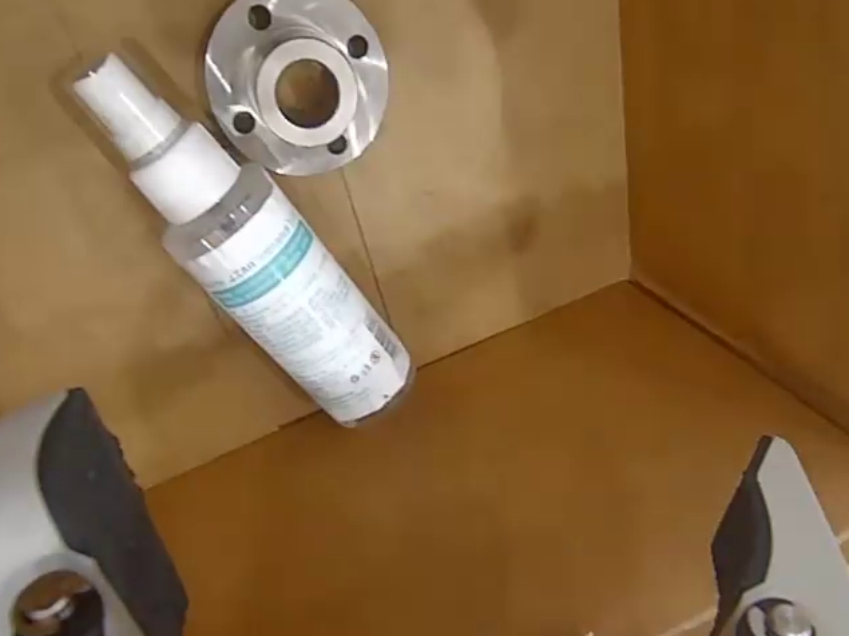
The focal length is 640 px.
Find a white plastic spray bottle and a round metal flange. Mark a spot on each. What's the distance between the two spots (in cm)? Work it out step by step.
White plastic spray bottle: at (237, 231), depth ≈ 18.7 cm
Round metal flange: at (297, 70), depth ≈ 19.3 cm
Difference across the image ≈ 5.4 cm
Depth difference = 19.3 − 18.7 = 0.6 cm
Distance = √(difference across the image² + depth difference²) = √(5.4² + 0.6²) = 5.4 cm
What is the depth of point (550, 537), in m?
0.206
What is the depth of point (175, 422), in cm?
24.8
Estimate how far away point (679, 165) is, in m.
0.229
